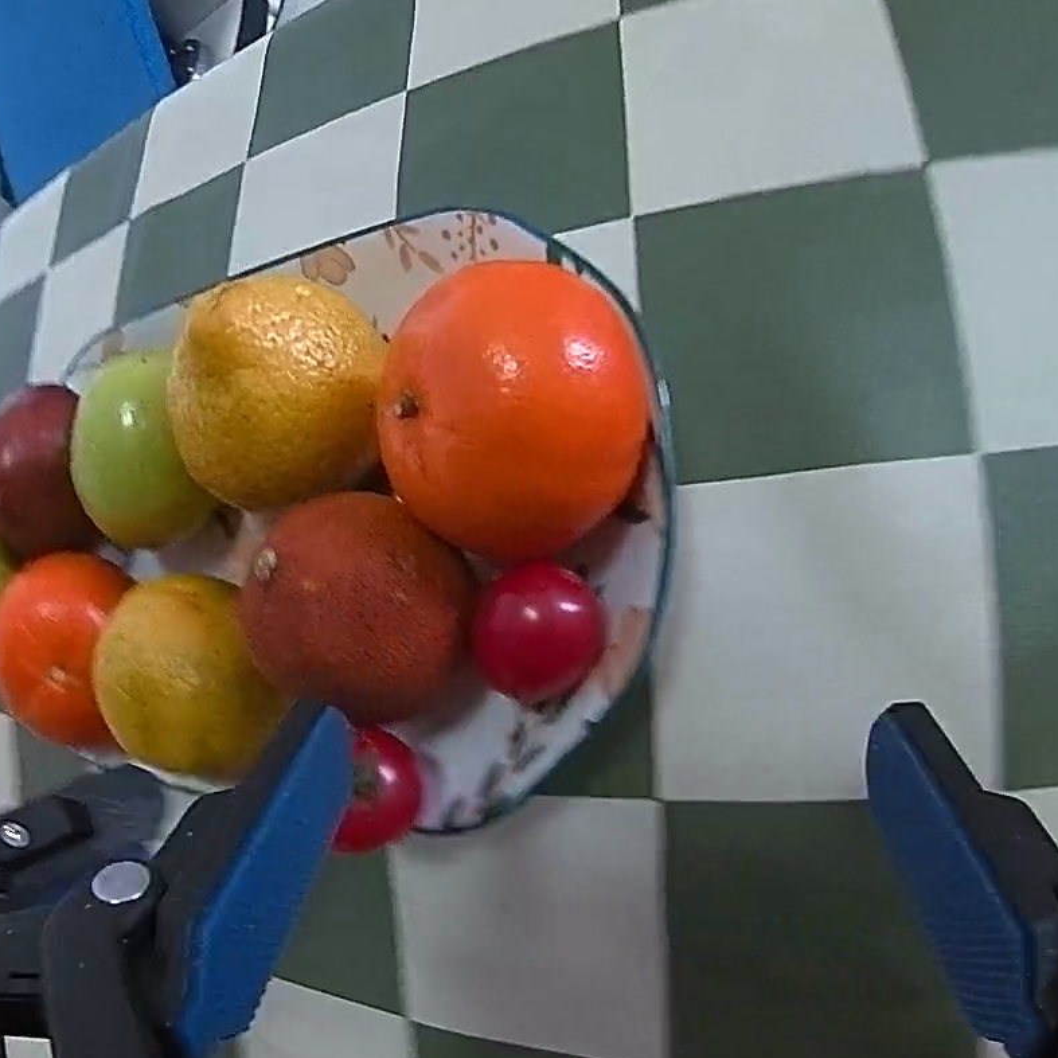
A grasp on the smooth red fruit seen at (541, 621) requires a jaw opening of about 2.8 cm.
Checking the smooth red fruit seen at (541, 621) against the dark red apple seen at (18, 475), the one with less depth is the smooth red fruit.
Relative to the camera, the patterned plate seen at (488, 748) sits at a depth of 18.6 cm.
